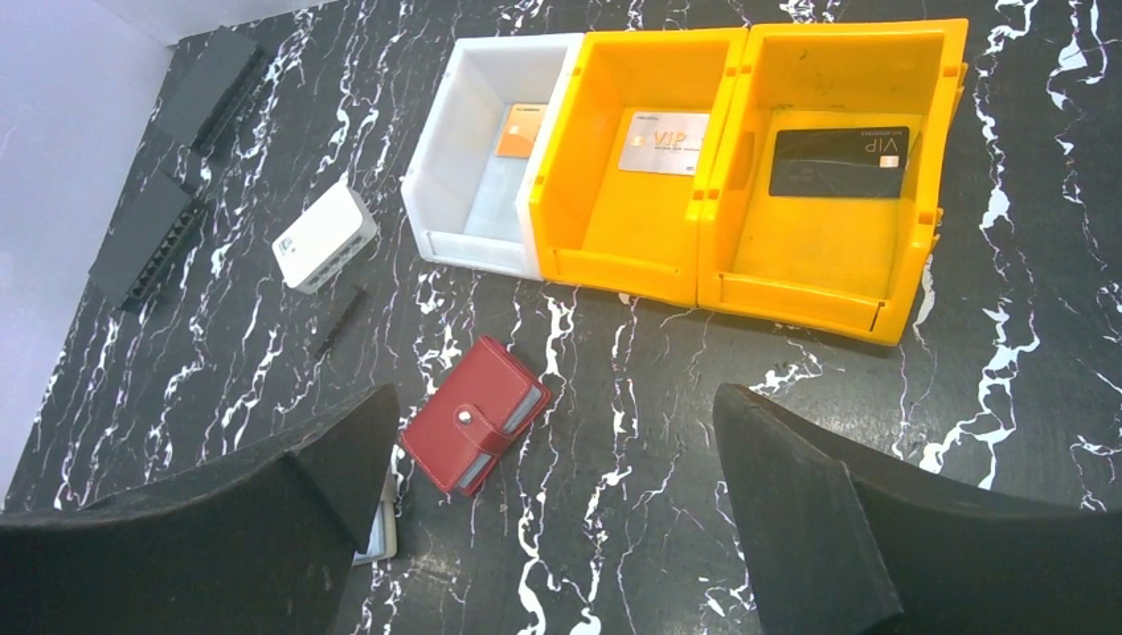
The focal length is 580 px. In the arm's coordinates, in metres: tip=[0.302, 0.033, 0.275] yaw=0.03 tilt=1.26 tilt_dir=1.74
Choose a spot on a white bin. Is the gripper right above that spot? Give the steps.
White bin: at (465, 185)
Where the gripper would land: (716, 479)
Gap right in the picture ≈ -0.186 m
Gap up in the picture ≈ 0.258 m
Picture right, in the arm's axes = (cos(yaw), sin(yaw)) = (cos(0.03), sin(0.03)) = (1.000, 0.030)
Picture up, in the arm's axes = (-sin(yaw), cos(yaw)) = (-0.030, 1.000)
Move = gap right × picture right + gap up × picture up = -0.186 × (1.000, 0.030) + 0.258 × (-0.030, 1.000) = (-0.194, 0.252) m
Goal = tip + move = (0.302, 0.033) + (-0.194, 0.252) = (0.108, 0.285) m
Length of the move = √((-0.194)² + 0.252²) = 0.318 m
Lined up (within 0.02 m)? 0.318 ≥ 0.02, so no
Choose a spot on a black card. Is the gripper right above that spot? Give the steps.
Black card: at (839, 162)
Where the gripper would land: (716, 479)
Gap right in the picture ≈ 0.109 m
Gap up in the picture ≈ 0.208 m
Picture right, in the arm's axes = (cos(yaw), sin(yaw)) = (cos(0.03), sin(0.03)) = (1.000, 0.030)
Picture up, in the arm's axes = (-sin(yaw), cos(yaw)) = (-0.030, 1.000)
Move = gap right × picture right + gap up × picture up = 0.109 × (1.000, 0.030) + 0.208 × (-0.030, 1.000) = (0.103, 0.211) m
Goal = tip + move = (0.302, 0.033) + (0.103, 0.211) = (0.405, 0.244) m
Length of the move = √(0.103² + 0.211²) = 0.235 m
Lined up (within 0.02 m)? 0.235 ≥ 0.02, so no
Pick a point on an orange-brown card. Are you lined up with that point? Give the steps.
Orange-brown card: at (524, 119)
Where the gripper would land: (716, 479)
Gap right in the picture ≈ -0.134 m
Gap up in the picture ≈ 0.321 m
Picture right, in the arm's axes = (cos(yaw), sin(yaw)) = (cos(0.03), sin(0.03)) = (1.000, 0.030)
Picture up, in the arm's axes = (-sin(yaw), cos(yaw)) = (-0.030, 1.000)
Move = gap right × picture right + gap up × picture up = -0.134 × (1.000, 0.030) + 0.321 × (-0.030, 1.000) = (-0.144, 0.317) m
Goal = tip + move = (0.302, 0.033) + (-0.144, 0.317) = (0.158, 0.350) m
Length of the move = √((-0.144)² + 0.317²) = 0.348 m
Lined up (within 0.02 m)? 0.348 ≥ 0.02, so no
